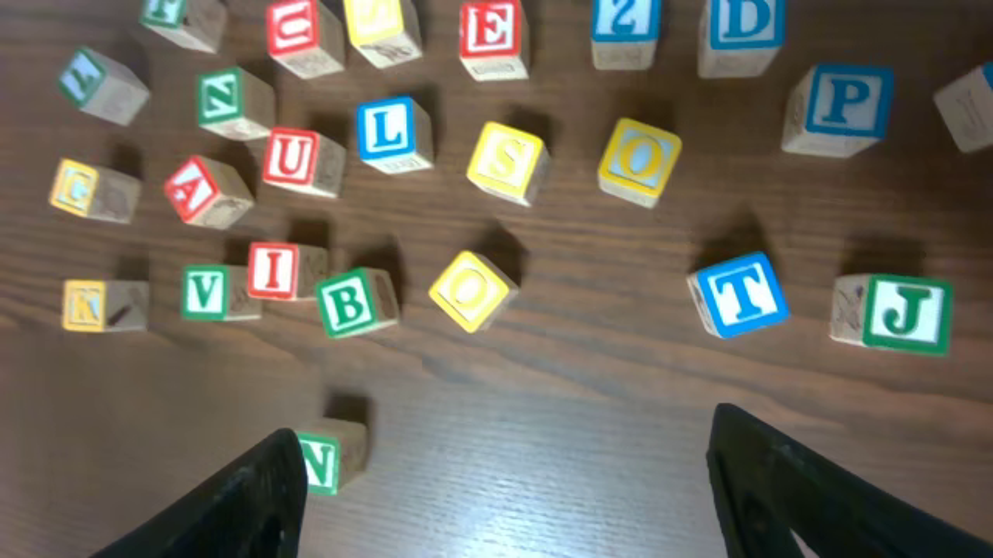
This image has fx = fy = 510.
In this photo, the way the yellow-lettered cube located at (643, 148) must go, left or right, to reach the green-faced block located at (357, 296) is left.
For the yellow-lettered cube located at (643, 148) versus the green-faced block located at (357, 296) in the camera frame, the vertical direction is up.
